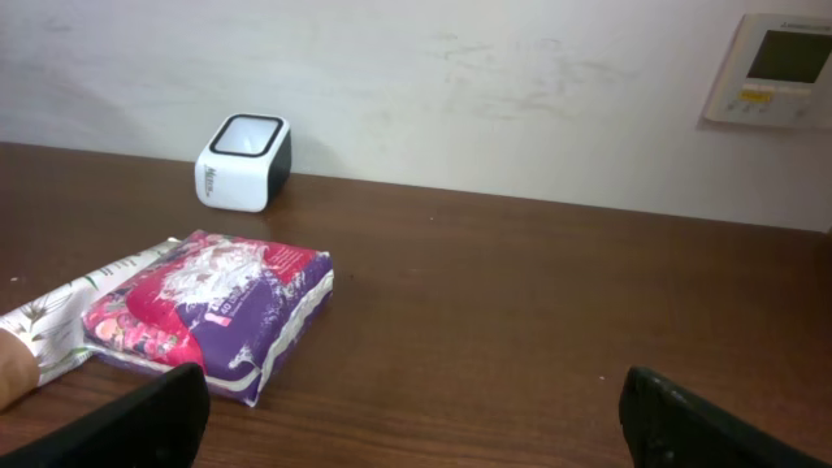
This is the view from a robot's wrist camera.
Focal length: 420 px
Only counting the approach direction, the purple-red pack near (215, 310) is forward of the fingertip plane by 6 in.
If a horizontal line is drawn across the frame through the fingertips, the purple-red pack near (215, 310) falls above it.
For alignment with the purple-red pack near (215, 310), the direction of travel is left.
